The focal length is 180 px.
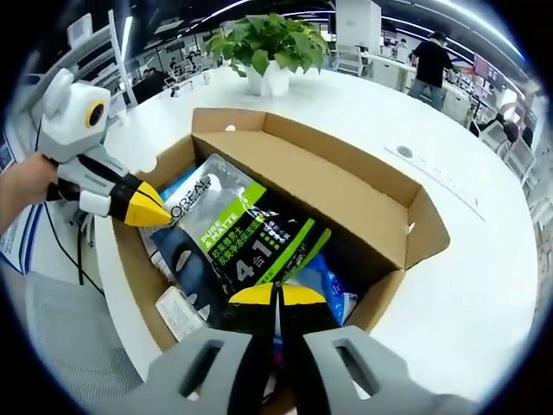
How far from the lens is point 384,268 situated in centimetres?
10.8

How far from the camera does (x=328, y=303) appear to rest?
126 mm

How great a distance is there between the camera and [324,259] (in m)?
0.146

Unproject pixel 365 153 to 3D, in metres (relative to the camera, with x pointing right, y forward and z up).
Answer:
(0.125, 0.231, 0.072)

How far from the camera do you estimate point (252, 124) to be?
315 mm

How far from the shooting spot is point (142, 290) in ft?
0.372

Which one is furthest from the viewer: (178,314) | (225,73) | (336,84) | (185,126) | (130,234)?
(225,73)

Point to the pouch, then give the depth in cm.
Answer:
(242,238), 14.1 cm

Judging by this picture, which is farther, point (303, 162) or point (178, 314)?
point (303, 162)

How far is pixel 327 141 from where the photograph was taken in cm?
26.3

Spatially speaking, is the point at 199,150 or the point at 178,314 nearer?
the point at 178,314

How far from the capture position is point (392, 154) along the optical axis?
0.998 ft

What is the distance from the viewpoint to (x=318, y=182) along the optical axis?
0.592 ft

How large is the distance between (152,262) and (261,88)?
0.568 meters

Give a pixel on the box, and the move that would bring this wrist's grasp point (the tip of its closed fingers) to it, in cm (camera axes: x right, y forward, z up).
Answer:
[346,185], offset (7.0, 7.5, 7.7)

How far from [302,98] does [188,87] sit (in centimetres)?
79.2

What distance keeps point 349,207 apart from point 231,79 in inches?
38.84

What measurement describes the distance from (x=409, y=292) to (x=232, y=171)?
24.5 centimetres

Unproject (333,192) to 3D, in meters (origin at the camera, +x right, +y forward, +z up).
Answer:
(0.055, 0.171, 0.011)
